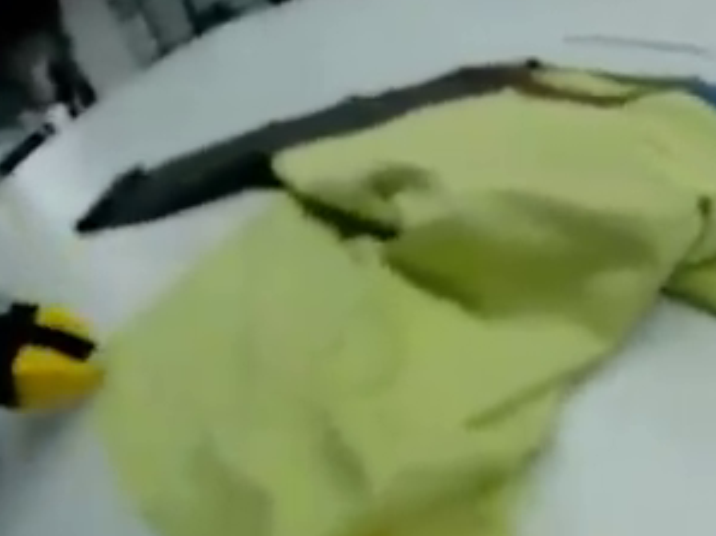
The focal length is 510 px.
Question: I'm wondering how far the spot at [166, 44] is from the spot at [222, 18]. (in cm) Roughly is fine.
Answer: 71 cm

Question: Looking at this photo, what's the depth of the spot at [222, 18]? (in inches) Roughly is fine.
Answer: 192 in

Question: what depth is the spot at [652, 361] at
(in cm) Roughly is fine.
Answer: 14 cm

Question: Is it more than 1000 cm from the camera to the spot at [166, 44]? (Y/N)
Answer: N

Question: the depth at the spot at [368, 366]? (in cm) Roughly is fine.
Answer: 17 cm

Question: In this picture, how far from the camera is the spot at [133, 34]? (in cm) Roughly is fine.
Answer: 489 cm

